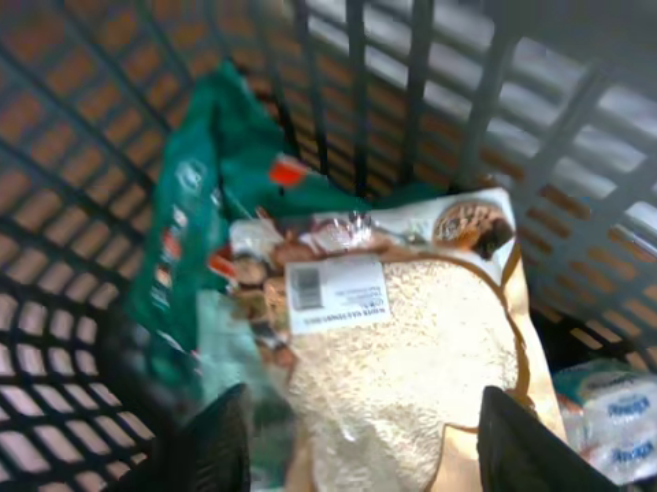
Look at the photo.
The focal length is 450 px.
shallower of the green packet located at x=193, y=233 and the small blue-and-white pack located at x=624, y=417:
the small blue-and-white pack
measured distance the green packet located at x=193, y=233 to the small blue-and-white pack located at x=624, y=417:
26.8 centimeters
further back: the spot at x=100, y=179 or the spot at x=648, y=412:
the spot at x=100, y=179
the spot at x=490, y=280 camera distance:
20.5 centimeters
